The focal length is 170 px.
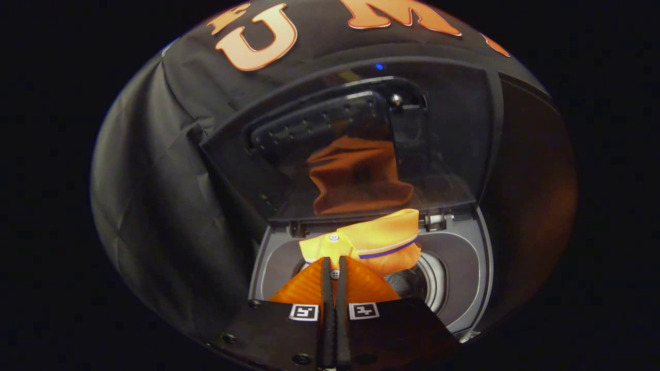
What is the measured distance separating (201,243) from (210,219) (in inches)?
5.04

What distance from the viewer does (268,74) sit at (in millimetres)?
393

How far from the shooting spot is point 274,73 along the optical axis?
1.285 ft

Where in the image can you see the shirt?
[376, 242]

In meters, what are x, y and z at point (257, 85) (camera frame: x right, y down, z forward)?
(-0.278, -0.420, 0.431)

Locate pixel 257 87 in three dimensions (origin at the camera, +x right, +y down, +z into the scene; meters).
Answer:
(-0.277, -0.412, 0.438)

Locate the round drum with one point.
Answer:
(419, 284)

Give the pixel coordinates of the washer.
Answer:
[463, 267]

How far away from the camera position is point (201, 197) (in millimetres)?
526

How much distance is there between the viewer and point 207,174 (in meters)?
0.55

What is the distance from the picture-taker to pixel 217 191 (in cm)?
59.3

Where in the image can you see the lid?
[454,144]

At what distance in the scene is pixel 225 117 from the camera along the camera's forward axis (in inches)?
20.11

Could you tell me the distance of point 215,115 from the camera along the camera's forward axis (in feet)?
1.60

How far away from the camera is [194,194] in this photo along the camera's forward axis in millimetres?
496
